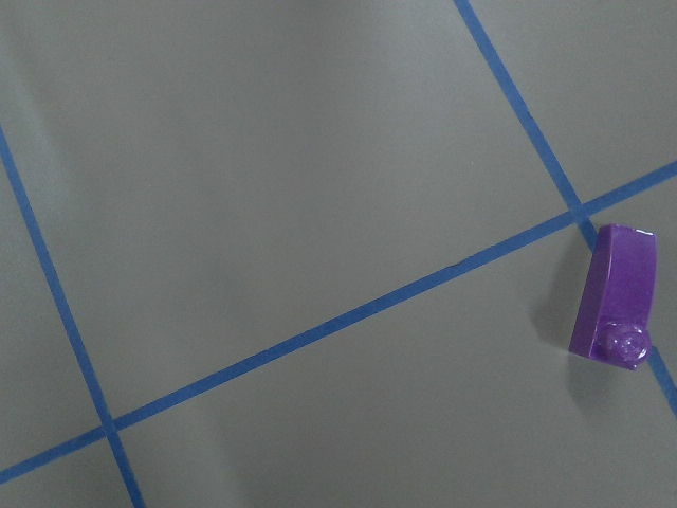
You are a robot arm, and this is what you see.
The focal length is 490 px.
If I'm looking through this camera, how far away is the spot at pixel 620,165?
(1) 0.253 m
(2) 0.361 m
(2)
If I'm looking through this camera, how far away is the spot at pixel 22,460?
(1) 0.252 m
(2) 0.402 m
(2)
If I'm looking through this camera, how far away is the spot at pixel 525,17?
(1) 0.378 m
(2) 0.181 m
(1)
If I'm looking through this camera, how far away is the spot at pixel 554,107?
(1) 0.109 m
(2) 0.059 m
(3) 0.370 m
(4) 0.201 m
(3)
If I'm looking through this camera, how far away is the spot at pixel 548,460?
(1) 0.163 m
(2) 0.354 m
(2)
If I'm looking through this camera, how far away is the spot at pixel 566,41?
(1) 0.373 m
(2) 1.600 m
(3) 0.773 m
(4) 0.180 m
(1)
